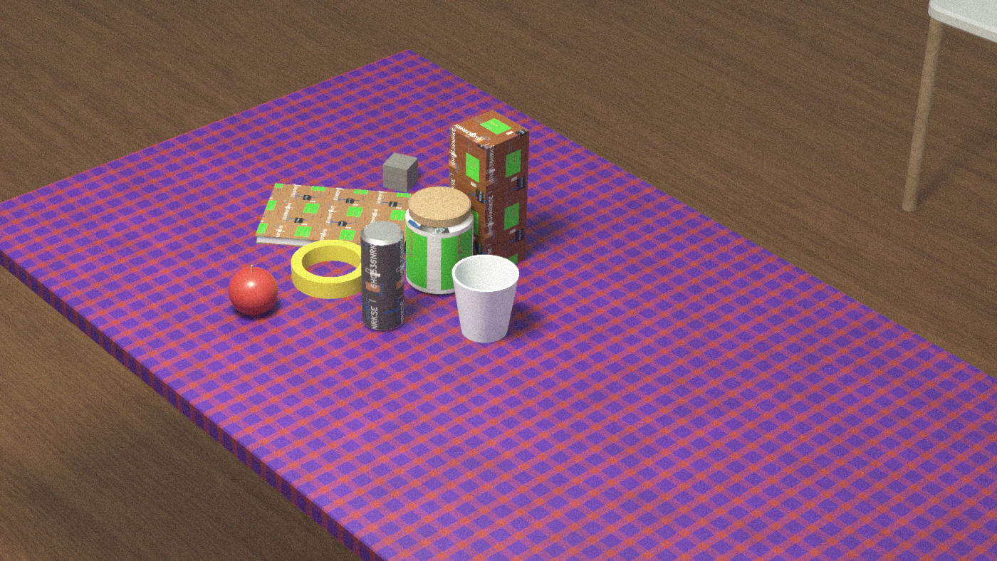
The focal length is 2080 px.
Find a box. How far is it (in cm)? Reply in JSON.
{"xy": [493, 181], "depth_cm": 262.5}
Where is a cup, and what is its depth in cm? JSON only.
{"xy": [485, 296], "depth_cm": 252.7}
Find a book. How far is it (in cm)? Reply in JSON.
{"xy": [327, 213], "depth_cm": 279.9}
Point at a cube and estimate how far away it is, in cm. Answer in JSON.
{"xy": [400, 172], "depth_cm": 285.9}
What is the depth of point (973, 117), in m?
4.577
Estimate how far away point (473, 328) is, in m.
2.567
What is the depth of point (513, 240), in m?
2.702
